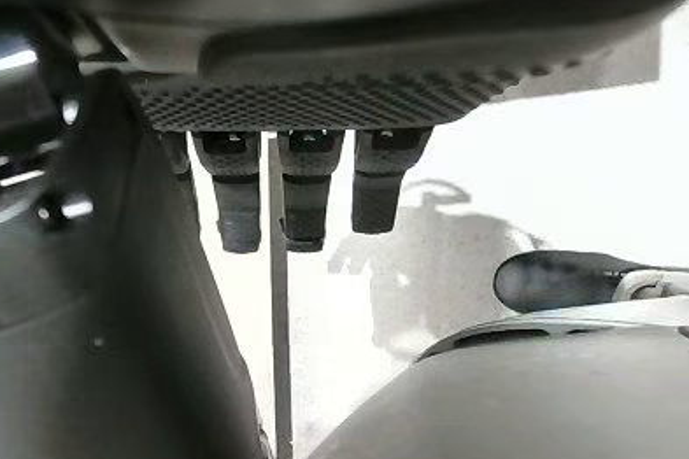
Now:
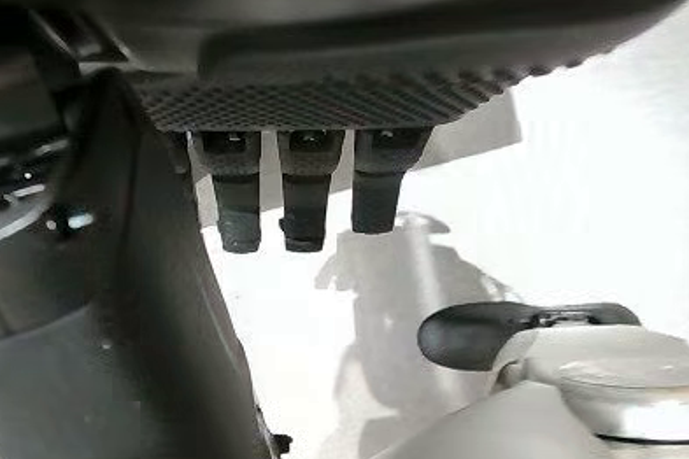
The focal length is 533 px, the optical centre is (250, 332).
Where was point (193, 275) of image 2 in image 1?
on the gripper
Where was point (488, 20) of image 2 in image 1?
on the gripper
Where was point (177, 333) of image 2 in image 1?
on the gripper
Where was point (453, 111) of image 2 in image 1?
on the gripper
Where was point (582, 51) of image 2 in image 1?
on the gripper
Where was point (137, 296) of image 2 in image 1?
on the gripper
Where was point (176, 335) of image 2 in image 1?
on the gripper
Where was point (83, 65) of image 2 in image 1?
on the gripper
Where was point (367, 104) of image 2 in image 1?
on the gripper
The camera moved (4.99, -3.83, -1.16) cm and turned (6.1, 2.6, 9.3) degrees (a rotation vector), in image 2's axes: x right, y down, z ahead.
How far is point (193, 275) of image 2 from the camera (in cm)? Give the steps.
In image 1: it moves with the camera, so can't triangulate
Depth ≈ 6.5 cm
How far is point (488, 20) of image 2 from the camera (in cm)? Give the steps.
In image 1: it moves with the camera, so can't triangulate
Depth ≈ 5.6 cm
